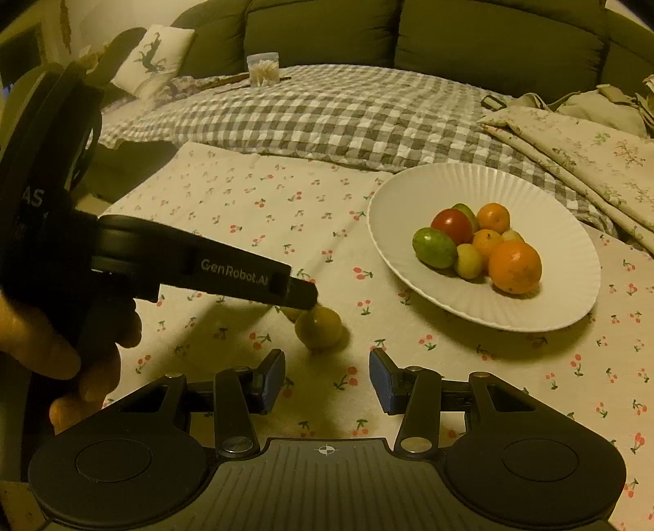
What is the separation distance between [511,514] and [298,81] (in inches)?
27.36

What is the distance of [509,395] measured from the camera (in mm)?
72

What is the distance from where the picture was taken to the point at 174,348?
0.708 ft

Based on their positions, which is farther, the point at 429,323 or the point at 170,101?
the point at 170,101

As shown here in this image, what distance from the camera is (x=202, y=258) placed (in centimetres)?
10.8

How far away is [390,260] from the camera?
0.673 feet

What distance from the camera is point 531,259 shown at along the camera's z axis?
0.181 meters

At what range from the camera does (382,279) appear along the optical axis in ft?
0.808

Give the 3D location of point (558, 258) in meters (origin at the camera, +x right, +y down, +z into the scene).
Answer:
(0.206, -0.022, 0.216)

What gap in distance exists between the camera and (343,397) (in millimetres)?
183

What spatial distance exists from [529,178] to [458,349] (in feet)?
0.775

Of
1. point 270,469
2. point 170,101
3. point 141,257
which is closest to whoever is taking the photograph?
point 270,469

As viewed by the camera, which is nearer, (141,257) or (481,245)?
(141,257)

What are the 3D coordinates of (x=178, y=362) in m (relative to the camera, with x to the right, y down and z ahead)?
(-0.114, 0.061, 0.206)

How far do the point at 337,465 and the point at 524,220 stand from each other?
0.975ft

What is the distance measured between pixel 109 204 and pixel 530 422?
1.470 metres

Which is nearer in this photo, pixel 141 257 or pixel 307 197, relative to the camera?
pixel 141 257

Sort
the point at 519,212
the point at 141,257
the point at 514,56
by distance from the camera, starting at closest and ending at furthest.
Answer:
the point at 141,257 < the point at 519,212 < the point at 514,56

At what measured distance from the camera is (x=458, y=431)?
0.153 m

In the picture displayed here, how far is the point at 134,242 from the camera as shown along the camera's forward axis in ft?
0.304

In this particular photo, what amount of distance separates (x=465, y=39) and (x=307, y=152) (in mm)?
601

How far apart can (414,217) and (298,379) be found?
173 millimetres

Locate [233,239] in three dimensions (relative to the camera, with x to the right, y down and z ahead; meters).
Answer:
(-0.098, -0.045, 0.301)
